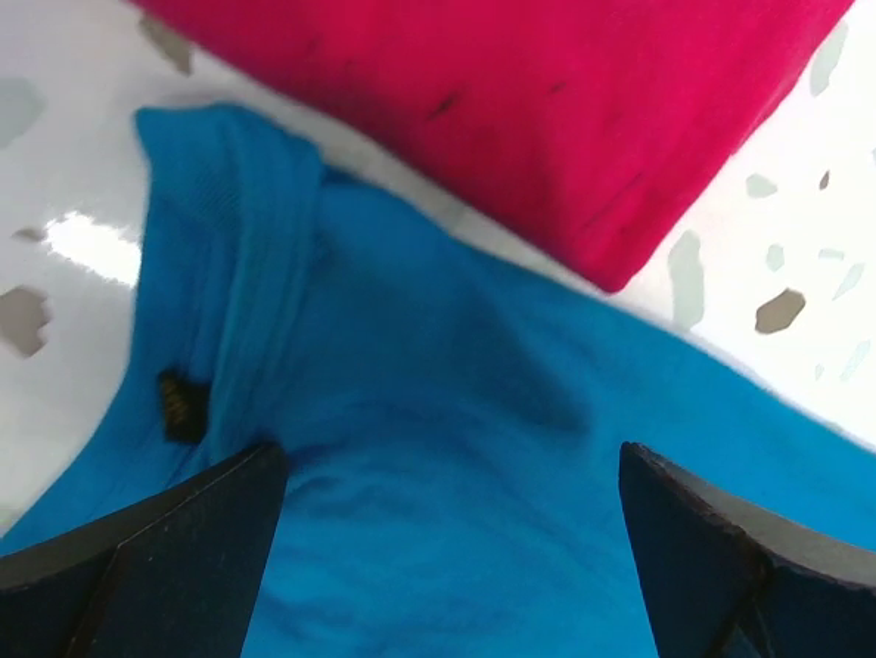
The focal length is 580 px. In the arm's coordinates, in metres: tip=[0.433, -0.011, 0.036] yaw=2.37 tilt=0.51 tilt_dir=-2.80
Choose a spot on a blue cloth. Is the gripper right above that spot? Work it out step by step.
Blue cloth: at (453, 399)
Going straight down, the gripper lands at: (438, 424)
Gap right in the picture ≈ 0.004 m
Gap up in the picture ≈ 0.008 m
Picture right, in the arm's axes = (cos(yaw), sin(yaw)) = (cos(2.37), sin(2.37)) = (-0.717, 0.697)
Picture up, in the arm's axes = (-sin(yaw), cos(yaw)) = (-0.697, -0.717)
Move = gap right × picture right + gap up × picture up = 0.004 × (-0.717, 0.697) + 0.008 × (-0.697, -0.717) = (-0.008, -0.003) m
Target = tip + move = (0.433, -0.011) + (-0.008, -0.003) = (0.425, -0.014) m
Distance to move = √((-0.008)² + (-0.003)²) = 0.009 m
Lined up (within 0.02 m)? 0.009 < 0.02, so yes
